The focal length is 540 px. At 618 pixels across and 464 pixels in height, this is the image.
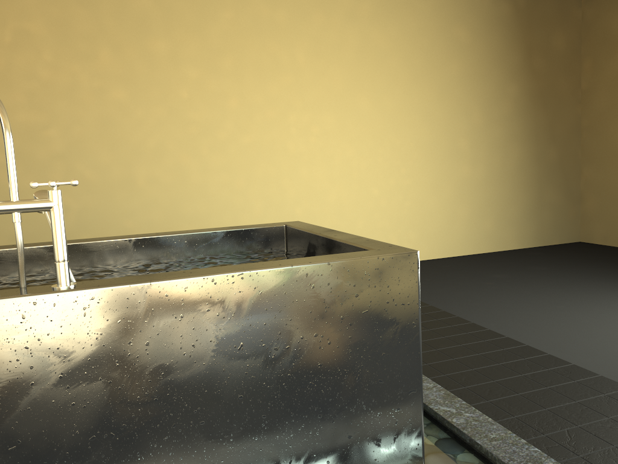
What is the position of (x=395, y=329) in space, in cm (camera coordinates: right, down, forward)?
(24, 30, 151)

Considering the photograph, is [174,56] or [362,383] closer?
[362,383]

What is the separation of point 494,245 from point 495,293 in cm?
188

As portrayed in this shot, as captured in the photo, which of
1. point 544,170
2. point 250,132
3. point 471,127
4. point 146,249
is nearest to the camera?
point 146,249

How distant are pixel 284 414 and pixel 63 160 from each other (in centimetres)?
354

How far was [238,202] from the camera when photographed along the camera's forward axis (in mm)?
4741

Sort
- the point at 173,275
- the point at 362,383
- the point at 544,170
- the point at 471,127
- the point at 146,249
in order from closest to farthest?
the point at 173,275 < the point at 362,383 < the point at 146,249 < the point at 471,127 < the point at 544,170

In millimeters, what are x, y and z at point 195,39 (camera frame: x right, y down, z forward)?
(-956, -1547, 4498)

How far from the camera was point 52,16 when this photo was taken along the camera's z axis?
4124mm

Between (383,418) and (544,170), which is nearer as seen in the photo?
(383,418)

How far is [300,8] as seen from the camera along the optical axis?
188 inches

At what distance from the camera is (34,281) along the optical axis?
1.94m

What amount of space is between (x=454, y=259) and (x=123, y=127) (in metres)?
3.36

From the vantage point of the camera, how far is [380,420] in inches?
59.6

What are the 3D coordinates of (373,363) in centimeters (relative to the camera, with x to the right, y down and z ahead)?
(18, 39, 149)

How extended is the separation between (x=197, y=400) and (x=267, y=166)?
3.60 m

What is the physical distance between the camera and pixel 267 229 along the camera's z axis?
7.76 feet

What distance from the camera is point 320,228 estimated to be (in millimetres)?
2157

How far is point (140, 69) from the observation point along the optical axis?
437 centimetres

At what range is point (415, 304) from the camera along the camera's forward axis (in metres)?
1.52

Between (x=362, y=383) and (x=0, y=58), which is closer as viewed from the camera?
(x=362, y=383)

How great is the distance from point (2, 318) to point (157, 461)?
0.50m

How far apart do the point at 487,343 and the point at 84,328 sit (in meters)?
2.28
